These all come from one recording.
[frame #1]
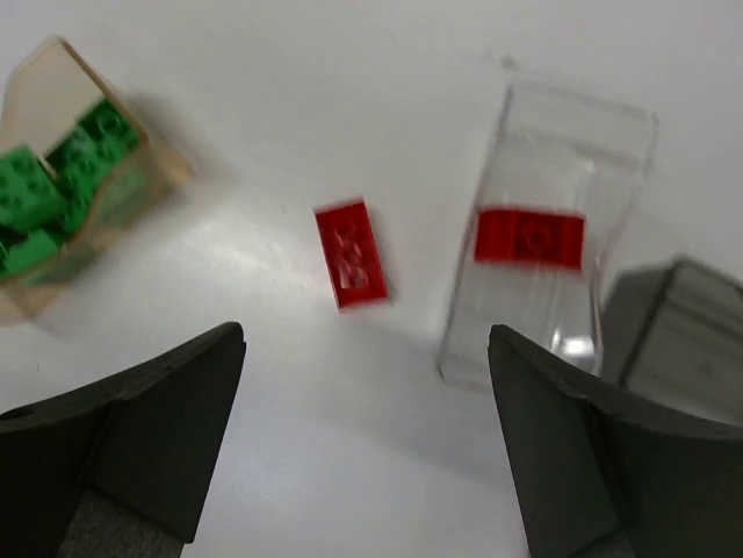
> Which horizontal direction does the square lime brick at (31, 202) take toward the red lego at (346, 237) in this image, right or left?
right
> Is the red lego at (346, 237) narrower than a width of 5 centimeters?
yes
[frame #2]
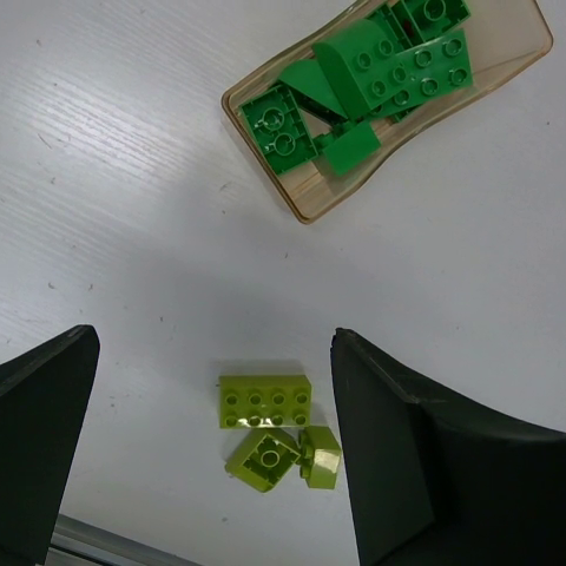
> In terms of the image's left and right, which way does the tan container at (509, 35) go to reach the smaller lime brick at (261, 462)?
left
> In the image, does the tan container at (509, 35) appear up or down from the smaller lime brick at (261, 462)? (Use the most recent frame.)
up
